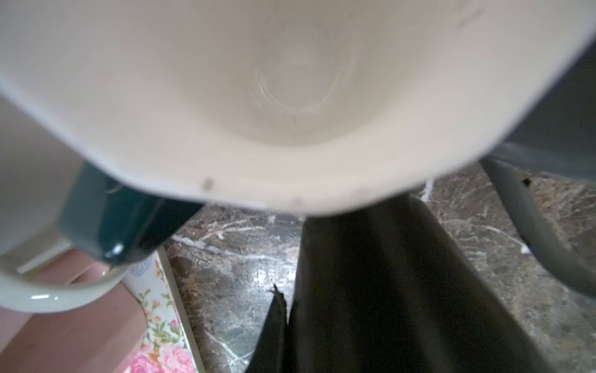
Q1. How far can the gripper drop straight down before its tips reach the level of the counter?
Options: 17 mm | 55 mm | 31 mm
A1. 55 mm

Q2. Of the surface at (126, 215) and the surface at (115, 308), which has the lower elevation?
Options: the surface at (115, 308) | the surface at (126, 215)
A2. the surface at (115, 308)

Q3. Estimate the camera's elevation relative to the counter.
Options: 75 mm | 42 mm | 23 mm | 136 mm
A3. 136 mm

